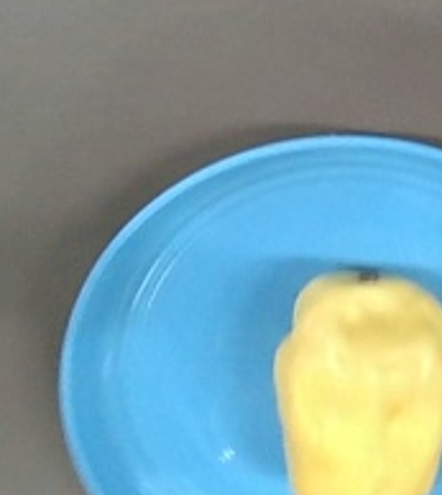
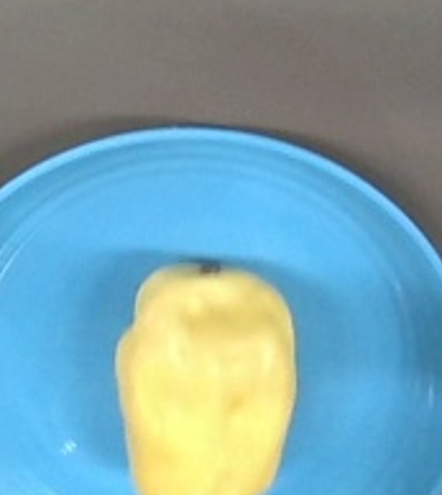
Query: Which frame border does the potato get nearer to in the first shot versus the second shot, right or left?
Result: Right.
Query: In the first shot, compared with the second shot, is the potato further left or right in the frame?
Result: Right.
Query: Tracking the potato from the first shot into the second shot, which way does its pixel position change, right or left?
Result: Left.
